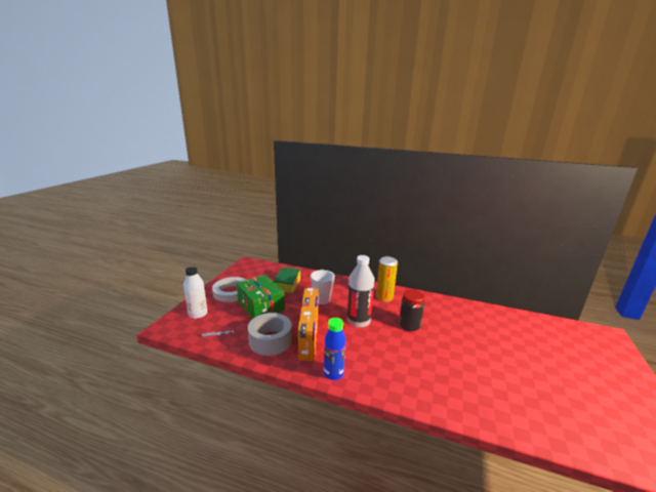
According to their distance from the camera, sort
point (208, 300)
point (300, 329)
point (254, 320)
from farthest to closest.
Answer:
point (208, 300) → point (254, 320) → point (300, 329)

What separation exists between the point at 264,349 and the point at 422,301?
0.422m

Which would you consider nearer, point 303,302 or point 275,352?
point 275,352

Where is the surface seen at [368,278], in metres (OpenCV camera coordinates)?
(0.106, 0.085, 0.906)

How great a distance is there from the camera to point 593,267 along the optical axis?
1214 mm

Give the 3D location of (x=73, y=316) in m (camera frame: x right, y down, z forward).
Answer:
(-1.516, 0.418, 2.055)

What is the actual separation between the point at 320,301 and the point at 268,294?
16.7 cm

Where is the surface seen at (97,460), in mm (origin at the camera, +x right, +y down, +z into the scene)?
(-844, 788, 1267)

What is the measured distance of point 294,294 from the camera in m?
1.100

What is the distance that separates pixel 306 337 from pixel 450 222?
2.608ft

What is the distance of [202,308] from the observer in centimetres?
97.5

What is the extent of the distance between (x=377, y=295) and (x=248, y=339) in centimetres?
41.5

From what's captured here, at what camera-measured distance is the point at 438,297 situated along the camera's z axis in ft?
3.626

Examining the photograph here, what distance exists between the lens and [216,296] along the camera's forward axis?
1.058 meters

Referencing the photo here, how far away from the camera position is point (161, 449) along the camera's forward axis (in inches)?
51.69

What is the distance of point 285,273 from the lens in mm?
1151

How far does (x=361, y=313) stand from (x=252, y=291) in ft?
1.030

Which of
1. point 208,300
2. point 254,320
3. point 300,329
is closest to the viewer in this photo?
point 300,329

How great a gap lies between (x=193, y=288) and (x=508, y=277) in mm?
1131

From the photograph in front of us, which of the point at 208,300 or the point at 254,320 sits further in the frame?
the point at 208,300

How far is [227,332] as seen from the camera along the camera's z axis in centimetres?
91.3

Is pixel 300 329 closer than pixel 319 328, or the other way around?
pixel 300 329

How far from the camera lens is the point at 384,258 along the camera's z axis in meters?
1.049
